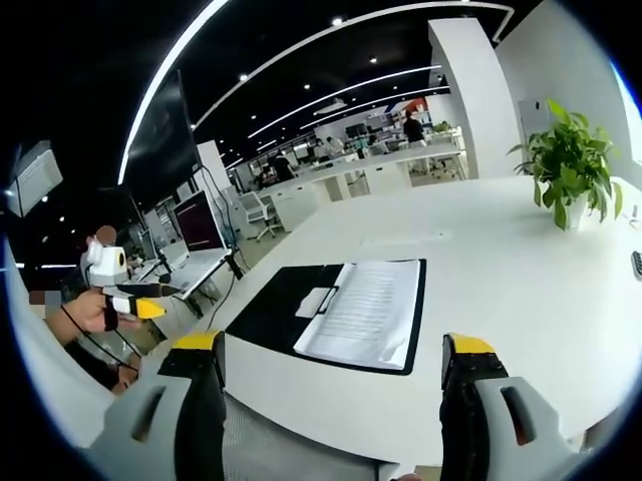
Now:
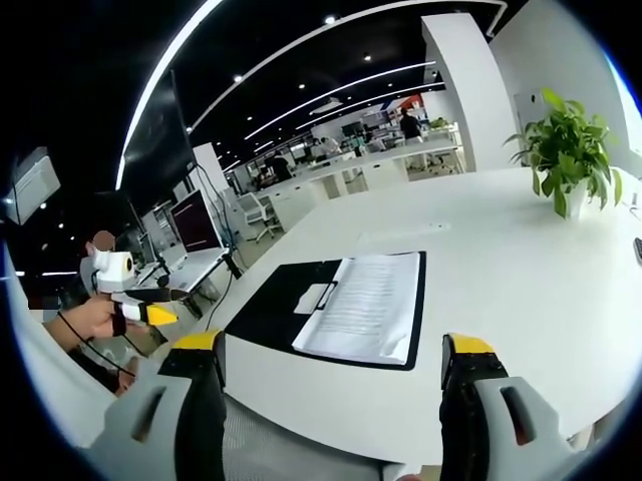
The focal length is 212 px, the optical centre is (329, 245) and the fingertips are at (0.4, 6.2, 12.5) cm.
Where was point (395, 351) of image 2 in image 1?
[393, 356]
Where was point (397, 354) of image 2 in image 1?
[395, 359]
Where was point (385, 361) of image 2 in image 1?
[384, 366]
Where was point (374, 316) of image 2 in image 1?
[374, 321]
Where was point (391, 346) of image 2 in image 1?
[390, 351]
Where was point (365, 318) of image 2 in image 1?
[365, 323]
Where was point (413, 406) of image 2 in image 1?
[412, 408]
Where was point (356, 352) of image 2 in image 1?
[356, 356]
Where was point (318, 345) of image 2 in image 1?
[319, 348]
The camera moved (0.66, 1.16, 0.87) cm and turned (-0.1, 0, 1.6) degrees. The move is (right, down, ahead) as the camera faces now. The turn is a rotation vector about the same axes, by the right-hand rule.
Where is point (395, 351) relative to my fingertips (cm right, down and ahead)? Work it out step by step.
Same point in image 1: (393, 356)
Lens distortion: too large to triangulate
Depth ≈ 28.4 cm
Right of the camera ≈ 10.0 cm
Down from the camera ≈ 16.2 cm
From the fingertips = (right, down, depth) − fingertips = (10.0, 16.2, 28.4) − (0.4, 6.2, 12.5) = (9.6, 10.0, 15.9) cm
If I closed now, would that point be between the fingertips? no
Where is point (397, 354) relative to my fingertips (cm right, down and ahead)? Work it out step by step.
Same point in image 1: (395, 359)
Lens distortion: too large to triangulate
Depth ≈ 27.9 cm
Right of the camera ≈ 10.3 cm
Down from the camera ≈ 16.5 cm
From the fingertips = (right, down, depth) − fingertips = (10.3, 16.5, 27.9) − (0.4, 6.2, 12.5) = (9.9, 10.3, 15.4) cm
If I closed now, would that point be between the fingertips? no
